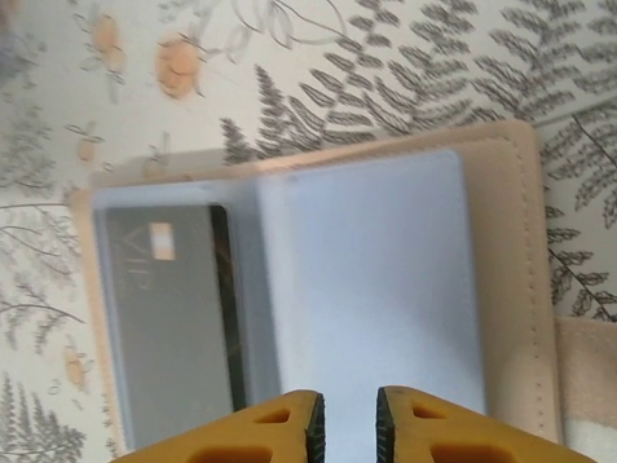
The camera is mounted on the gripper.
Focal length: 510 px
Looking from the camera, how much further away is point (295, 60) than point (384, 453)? around 5.2 cm
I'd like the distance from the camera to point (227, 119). around 15.2 cm
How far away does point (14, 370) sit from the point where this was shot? around 25.3 cm
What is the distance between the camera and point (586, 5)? around 9.3 cm
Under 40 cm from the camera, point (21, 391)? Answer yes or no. yes
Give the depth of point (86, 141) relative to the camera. around 19.5 cm
